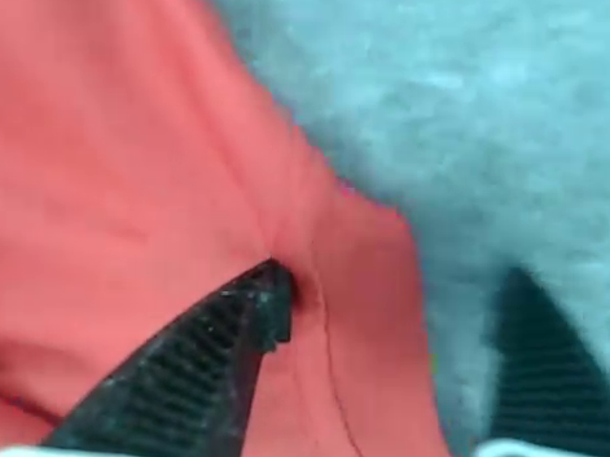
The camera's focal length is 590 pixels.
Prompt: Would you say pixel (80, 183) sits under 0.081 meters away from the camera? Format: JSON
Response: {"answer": false}

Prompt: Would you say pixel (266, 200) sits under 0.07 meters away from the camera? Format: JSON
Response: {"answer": false}

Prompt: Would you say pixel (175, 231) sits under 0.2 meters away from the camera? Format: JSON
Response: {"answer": true}

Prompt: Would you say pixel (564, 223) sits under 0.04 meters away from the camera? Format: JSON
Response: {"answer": false}

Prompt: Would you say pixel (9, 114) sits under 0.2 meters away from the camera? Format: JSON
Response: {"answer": true}

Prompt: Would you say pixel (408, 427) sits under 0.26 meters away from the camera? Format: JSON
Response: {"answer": true}

